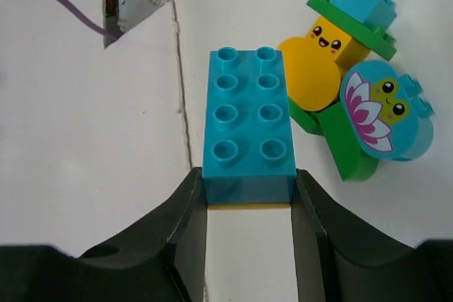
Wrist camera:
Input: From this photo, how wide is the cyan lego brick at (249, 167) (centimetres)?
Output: approximately 3.1 centimetres
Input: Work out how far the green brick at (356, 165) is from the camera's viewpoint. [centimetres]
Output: approximately 23.6 centimetres
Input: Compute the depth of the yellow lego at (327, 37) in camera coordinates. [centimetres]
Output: approximately 25.9 centimetres
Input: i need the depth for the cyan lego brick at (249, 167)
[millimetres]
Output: approximately 130 millimetres
